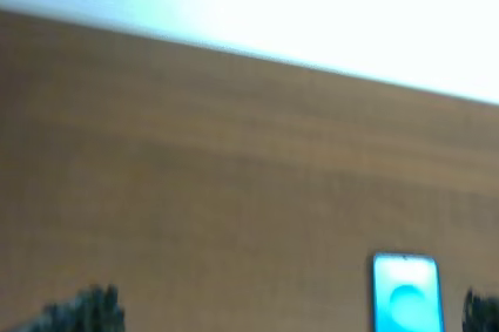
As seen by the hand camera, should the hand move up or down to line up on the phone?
Down

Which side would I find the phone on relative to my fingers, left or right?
Right

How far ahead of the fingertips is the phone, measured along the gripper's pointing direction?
0.223 m

